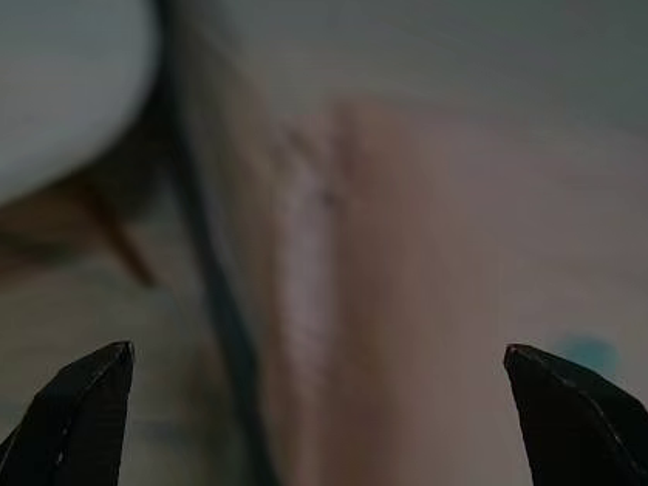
Q1. I need the actual distance from the spotted fabric at 470,305 to the surface at 235,50, not the on-screen one. [cm]
A1. 31.9

Q2. Estimate how far from the lens the spotted fabric at 470,305 is. [cm]
A2. 24.8

Q3. Depth to the surface at 416,226, please. [cm]
A3. 28.3

